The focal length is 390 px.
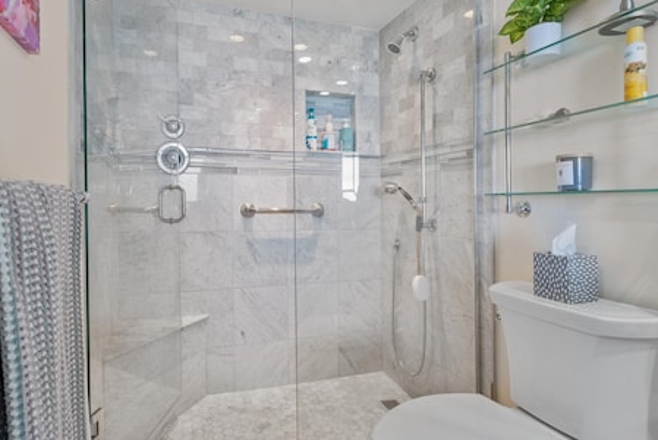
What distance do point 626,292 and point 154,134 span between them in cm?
186

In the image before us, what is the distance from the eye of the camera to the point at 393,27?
6.71ft

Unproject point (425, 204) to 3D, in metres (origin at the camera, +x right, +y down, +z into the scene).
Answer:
(0.45, -0.08, 1.95)

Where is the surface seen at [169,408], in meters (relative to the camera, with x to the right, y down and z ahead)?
(-0.76, 0.88, 1.79)

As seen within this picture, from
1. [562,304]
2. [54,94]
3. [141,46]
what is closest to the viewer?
[54,94]

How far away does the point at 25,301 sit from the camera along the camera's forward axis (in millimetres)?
479

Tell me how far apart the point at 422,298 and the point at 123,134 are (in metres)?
1.54

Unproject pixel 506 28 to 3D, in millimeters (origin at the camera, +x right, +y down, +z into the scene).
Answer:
(649, -717, 1511)

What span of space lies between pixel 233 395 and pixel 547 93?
6.69 ft

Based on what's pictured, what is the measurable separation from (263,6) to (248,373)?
2077 mm

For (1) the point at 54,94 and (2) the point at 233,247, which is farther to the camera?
(2) the point at 233,247

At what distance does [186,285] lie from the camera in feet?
6.83

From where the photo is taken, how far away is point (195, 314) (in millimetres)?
2109

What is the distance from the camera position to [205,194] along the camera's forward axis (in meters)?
2.10

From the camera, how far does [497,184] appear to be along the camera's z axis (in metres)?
1.71

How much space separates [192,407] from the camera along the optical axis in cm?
199

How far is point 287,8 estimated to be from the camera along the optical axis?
216 cm

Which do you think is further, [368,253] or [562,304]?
[368,253]

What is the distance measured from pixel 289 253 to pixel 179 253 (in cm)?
62

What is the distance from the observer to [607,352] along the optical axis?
1.15 meters

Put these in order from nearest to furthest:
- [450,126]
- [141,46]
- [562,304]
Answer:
[562,304] → [141,46] → [450,126]

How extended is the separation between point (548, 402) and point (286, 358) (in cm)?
136

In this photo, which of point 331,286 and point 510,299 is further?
point 331,286
